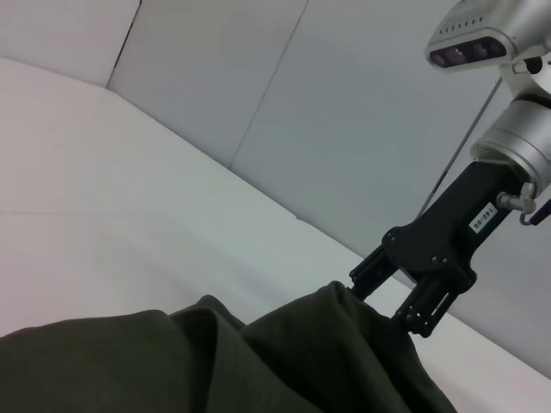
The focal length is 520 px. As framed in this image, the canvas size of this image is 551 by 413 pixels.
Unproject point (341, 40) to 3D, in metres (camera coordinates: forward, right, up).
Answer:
(0.943, 0.128, 0.305)

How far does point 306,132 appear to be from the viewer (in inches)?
38.47

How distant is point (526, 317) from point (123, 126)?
2.460 ft

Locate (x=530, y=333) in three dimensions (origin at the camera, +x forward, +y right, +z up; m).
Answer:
(0.797, 0.393, -0.186)

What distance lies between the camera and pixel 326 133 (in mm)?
957

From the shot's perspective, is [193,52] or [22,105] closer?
[22,105]

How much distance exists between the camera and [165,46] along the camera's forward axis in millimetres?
1136

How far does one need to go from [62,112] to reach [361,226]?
0.54 m

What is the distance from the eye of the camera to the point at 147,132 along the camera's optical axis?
1.02 meters

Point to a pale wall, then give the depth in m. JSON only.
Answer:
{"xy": [344, 103], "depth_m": 0.939}

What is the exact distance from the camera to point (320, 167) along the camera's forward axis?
96.2 centimetres

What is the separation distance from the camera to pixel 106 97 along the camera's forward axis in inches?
43.88

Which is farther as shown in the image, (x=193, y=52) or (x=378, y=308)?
(x=193, y=52)

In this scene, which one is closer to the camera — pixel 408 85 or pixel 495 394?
pixel 495 394

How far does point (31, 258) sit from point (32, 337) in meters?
0.16

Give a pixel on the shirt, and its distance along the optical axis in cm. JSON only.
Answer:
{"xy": [284, 360], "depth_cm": 34.3}

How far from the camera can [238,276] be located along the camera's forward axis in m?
0.58

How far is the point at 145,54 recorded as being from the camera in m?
1.16

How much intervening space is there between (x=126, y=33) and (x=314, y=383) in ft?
3.41
